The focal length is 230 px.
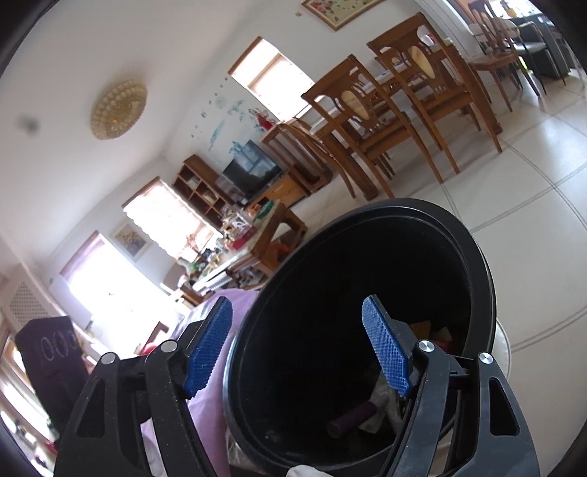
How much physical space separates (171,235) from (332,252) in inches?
173.95

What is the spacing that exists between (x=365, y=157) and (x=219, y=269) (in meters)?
1.782

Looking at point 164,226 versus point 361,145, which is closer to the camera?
point 361,145

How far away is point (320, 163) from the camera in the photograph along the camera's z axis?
329.5 centimetres

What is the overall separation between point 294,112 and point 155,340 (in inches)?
157.69

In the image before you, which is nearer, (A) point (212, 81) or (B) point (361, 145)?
(B) point (361, 145)

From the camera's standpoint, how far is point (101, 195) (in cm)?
303.3

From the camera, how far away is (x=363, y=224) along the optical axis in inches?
10.74

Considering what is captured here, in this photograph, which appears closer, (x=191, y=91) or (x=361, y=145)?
(x=361, y=145)

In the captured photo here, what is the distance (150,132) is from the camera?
309.9cm

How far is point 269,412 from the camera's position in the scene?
0.211m

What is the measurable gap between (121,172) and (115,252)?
4.982 ft

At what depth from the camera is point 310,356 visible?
1.028ft

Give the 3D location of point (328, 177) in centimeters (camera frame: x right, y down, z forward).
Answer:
(50.8, -101.6, 326.7)

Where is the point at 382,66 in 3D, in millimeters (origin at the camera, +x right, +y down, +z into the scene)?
(1236, -2502, 2267)

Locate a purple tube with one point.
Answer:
(352, 418)

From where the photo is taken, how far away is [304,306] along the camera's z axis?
0.324 m

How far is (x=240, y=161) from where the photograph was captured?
3667 mm
